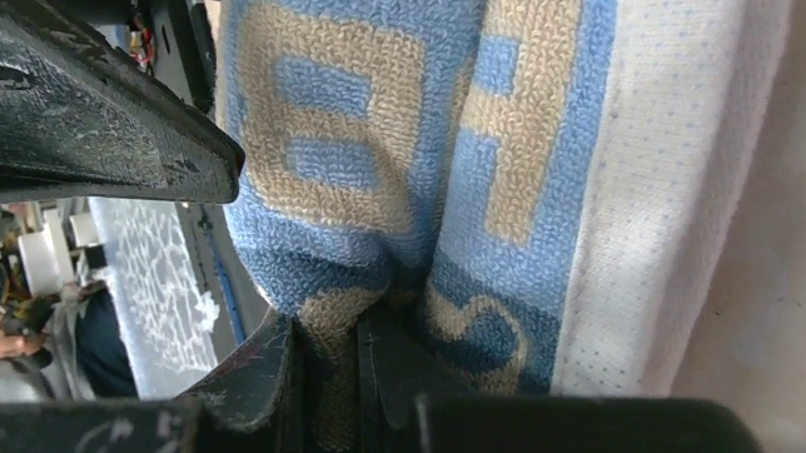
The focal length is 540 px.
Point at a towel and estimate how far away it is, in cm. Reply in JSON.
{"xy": [472, 78], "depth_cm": 9.0}
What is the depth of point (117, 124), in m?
0.083
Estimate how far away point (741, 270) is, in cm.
8.3
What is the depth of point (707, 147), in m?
0.067
